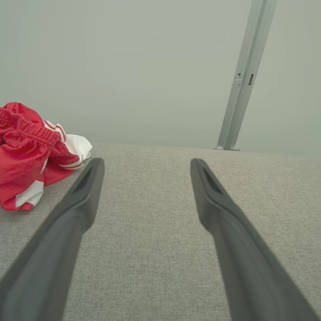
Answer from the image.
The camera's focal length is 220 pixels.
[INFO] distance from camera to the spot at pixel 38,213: 26.5 centimetres
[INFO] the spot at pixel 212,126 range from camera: 78.6 centimetres
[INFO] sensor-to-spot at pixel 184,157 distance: 44.4 centimetres
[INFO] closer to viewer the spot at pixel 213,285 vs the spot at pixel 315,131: the spot at pixel 213,285
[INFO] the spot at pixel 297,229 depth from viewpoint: 29.4 centimetres
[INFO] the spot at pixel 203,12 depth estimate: 60.7 centimetres
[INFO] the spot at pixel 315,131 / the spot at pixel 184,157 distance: 65.6 centimetres
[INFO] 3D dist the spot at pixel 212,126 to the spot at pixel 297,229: 53.4 centimetres
